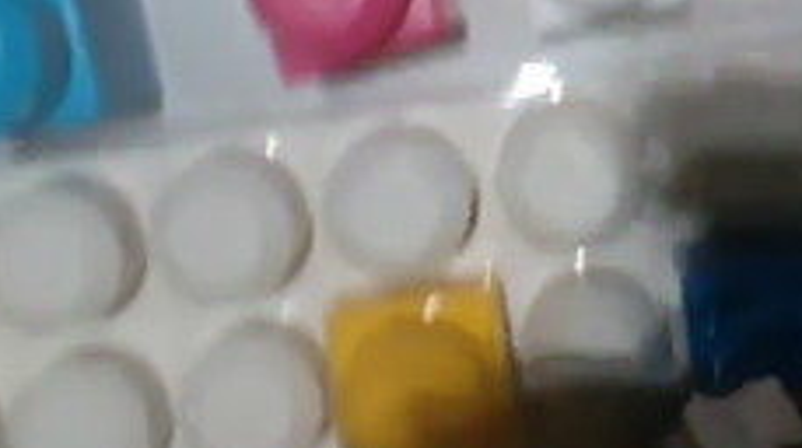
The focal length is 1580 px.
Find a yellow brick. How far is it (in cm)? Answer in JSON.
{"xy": [415, 341], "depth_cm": 27.7}
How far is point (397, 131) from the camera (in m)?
0.287
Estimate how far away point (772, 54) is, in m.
0.298
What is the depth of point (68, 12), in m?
0.282
